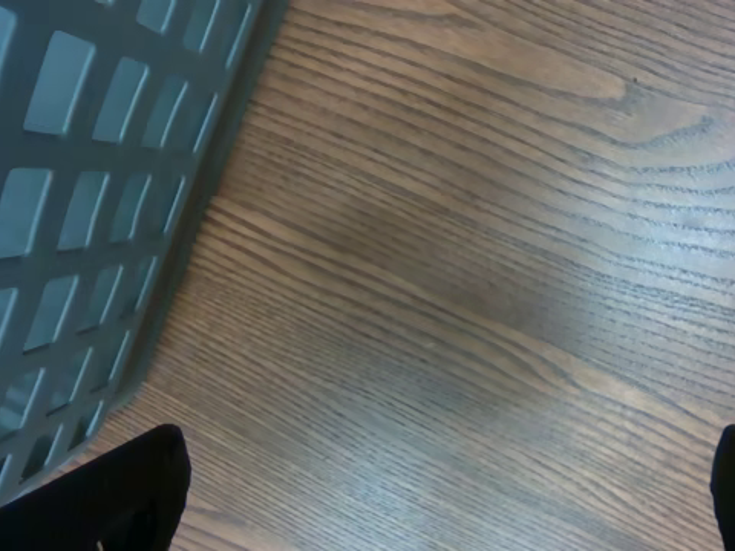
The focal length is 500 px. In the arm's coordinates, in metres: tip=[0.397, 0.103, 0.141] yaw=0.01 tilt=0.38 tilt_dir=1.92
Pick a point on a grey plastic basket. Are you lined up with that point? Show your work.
Grey plastic basket: pixel (101, 86)
Going straight down, the gripper lands at: (482, 318)
Gap right in the picture: about -0.104 m
Gap up in the picture: about 0.082 m
Picture right, in the arm's axes = (cos(yaw), sin(yaw)) = (cos(0.01), sin(0.01)) = (1.000, 0.010)
Picture up, in the arm's axes = (-sin(yaw), cos(yaw)) = (-0.010, 1.000)
Move = gap right * picture right + gap up * picture up = -0.104 * (1.000, 0.010) + 0.082 * (-0.010, 1.000) = (-0.105, 0.081) m
New position = tip + move = (0.397, 0.103) + (-0.105, 0.081) = (0.292, 0.184) m
Length of the move = sqrt((-0.105)^2 + 0.081^2) = 0.133 m
Lined up (within 0.02 m)? 0.133 >= 0.02, so no
